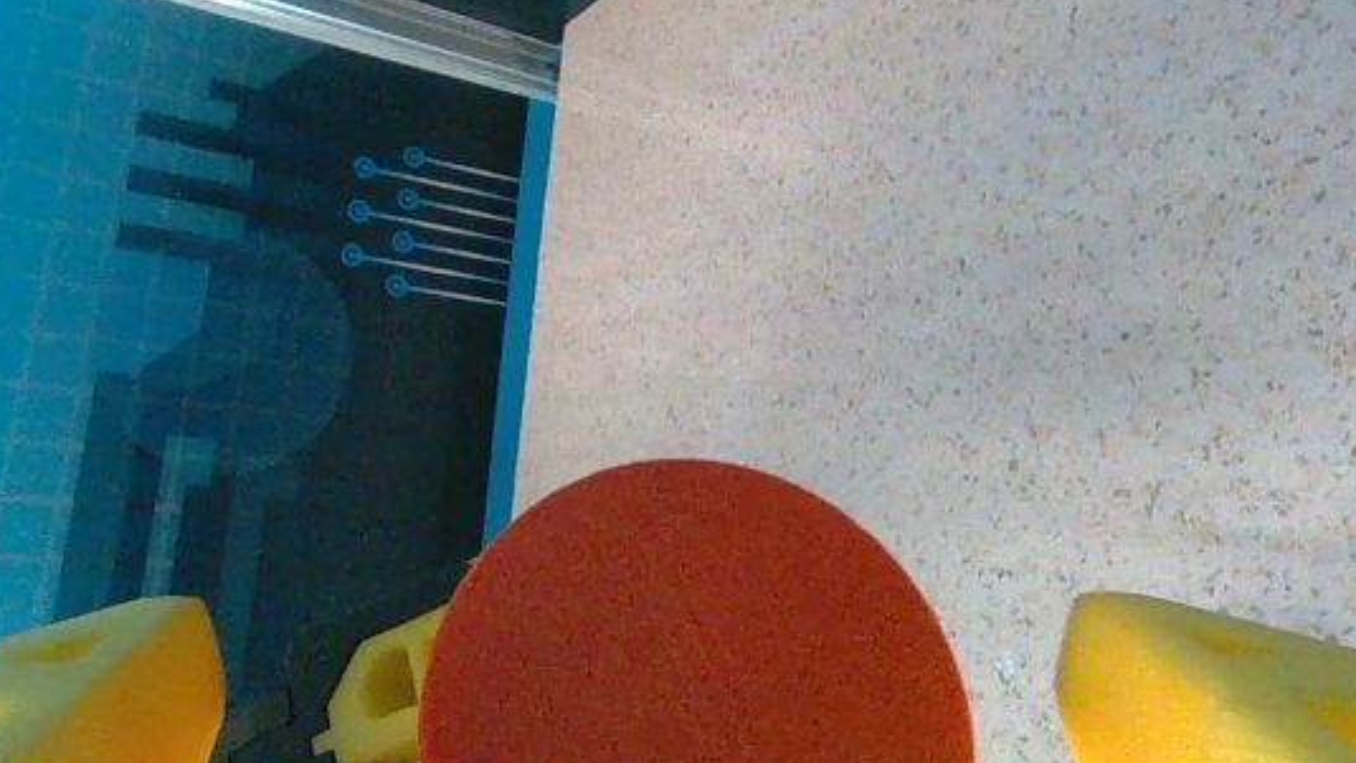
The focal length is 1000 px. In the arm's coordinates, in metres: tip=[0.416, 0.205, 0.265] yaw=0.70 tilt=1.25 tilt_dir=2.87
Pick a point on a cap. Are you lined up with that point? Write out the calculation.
Cap: pixel (695, 700)
Spot straight below the gripper: (636, 647)
Error right in the picture ≈ 0.003 m
Error up in the picture ≈ -0.005 m
Picture right, in the arm's axes = (cos(yaw), sin(yaw)) = (cos(0.70), sin(0.70)) = (0.765, 0.644)
Picture up, in the arm's axes = (-sin(yaw), cos(yaw)) = (-0.644, 0.765)
Move = error right · picture right + error up · picture up = 0.003 · (0.765, 0.644) + (-0.005) · (-0.644, 0.765) = (0.006, -0.002) m
Target = tip + move = (0.416, 0.205) + (0.006, -0.002) = (0.422, 0.203) m
Length of the move = √(0.006² + (-0.002)²) = 0.006 m
Lined up (within 0.02 m)? 0.006 < 0.02, so yes
